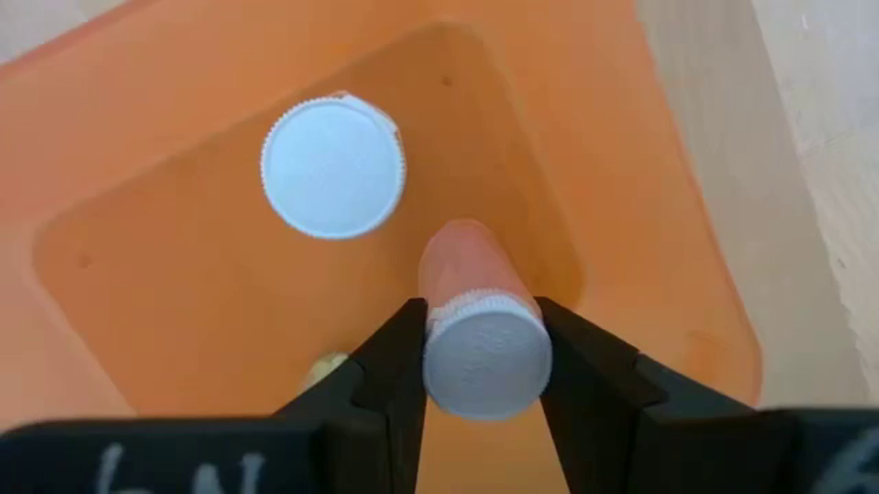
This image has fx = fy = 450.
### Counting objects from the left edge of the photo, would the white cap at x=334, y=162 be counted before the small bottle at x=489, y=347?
yes

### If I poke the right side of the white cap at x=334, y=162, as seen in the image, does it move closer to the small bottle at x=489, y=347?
no

